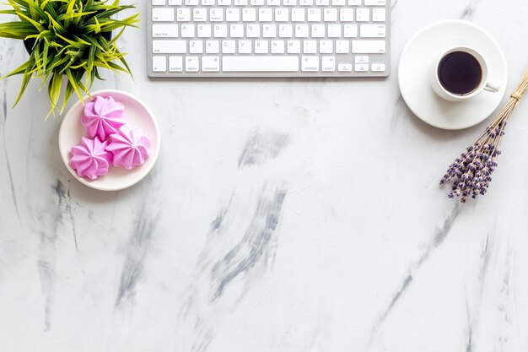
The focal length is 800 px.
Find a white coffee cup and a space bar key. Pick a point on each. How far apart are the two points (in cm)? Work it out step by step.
White coffee cup: at (471, 93), depth: about 89.8 cm
Space bar key: at (260, 63), depth: about 93.0 cm
Gap in the image plane: about 24.1 cm
Depth gap = 93.0 - 89.8 = 3.2 cm
Total distance = sqrt(gap in the image plane^2 + depth gap^2) = sqrt(24.1^2 + 3.2^2) = 24.3 cm
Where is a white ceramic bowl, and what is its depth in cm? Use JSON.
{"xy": [131, 118], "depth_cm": 92.8}
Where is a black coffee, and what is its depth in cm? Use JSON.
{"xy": [460, 73], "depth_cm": 90.4}
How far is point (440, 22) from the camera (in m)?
0.926
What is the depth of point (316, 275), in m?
0.953
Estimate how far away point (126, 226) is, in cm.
94.7
